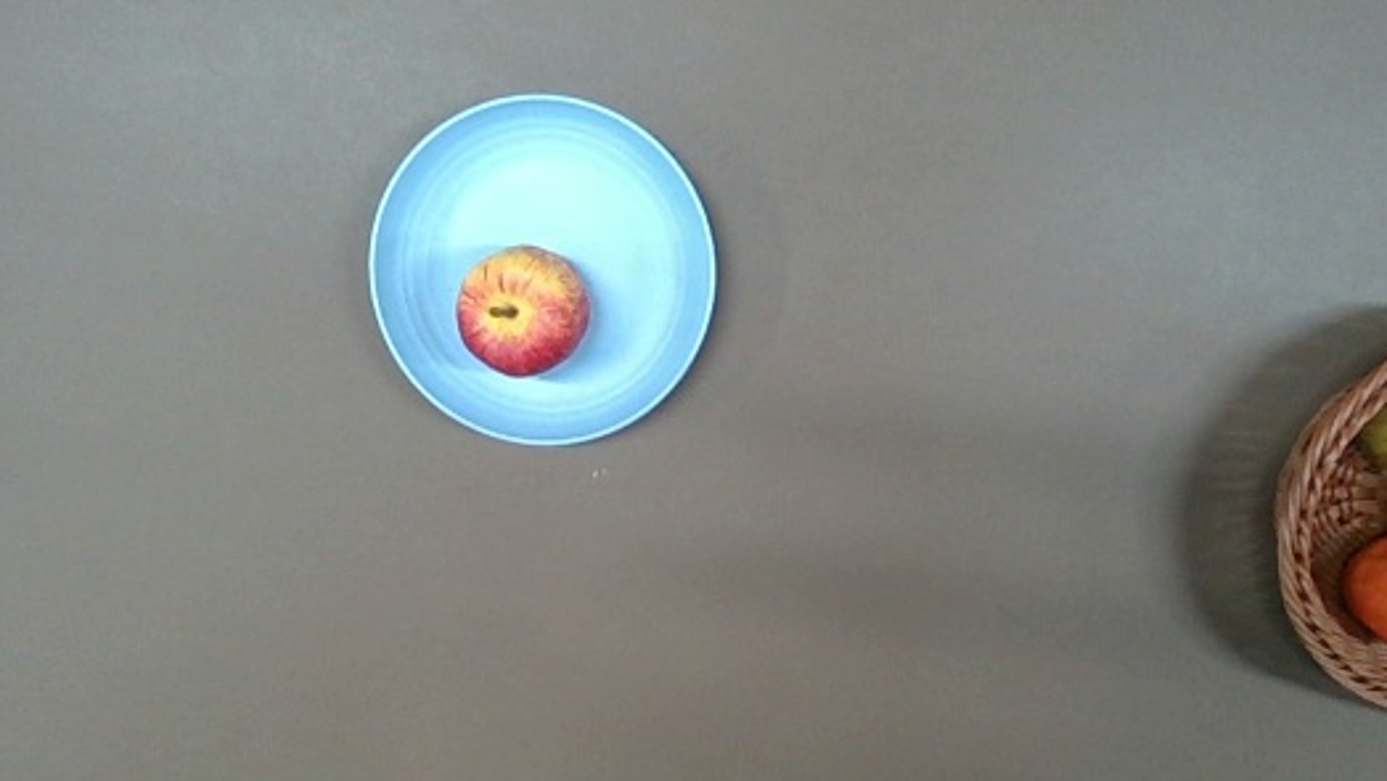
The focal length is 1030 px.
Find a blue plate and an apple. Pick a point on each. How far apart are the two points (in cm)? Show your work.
Blue plate: pixel (549, 170), depth ~ 59.3 cm
Apple: pixel (525, 308), depth ~ 55.6 cm
Difference in the image plane ~ 8.6 cm
Depth difference = 59.3 - 55.6 = 3.7 cm
Total distance = sqrt(difference in the image plane**2 + depth difference**2) = sqrt(8.6**2 + 3.7**2) = 9.4 cm
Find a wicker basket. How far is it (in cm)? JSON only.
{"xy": [1338, 501], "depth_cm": 62.9}
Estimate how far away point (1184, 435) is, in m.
0.642
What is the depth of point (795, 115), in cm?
59.6
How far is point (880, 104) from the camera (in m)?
0.595
